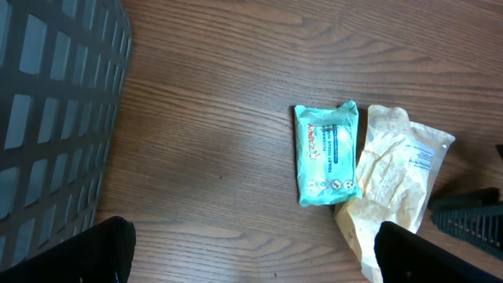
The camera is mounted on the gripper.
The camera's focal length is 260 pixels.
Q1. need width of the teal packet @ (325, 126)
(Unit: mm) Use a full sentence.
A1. Edge to edge, the teal packet @ (325, 126) spans 70 mm.

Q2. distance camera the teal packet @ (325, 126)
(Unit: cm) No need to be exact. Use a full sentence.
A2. The teal packet @ (325, 126) lies at roughly 31 cm from the camera.

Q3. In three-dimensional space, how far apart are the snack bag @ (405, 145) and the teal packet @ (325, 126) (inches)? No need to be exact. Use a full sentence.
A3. A string stretched from the snack bag @ (405, 145) to the teal packet @ (325, 126) would measure 4 in.

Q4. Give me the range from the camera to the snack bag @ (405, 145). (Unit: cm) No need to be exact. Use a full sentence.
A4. The snack bag @ (405, 145) has a depth from the camera of 30 cm.

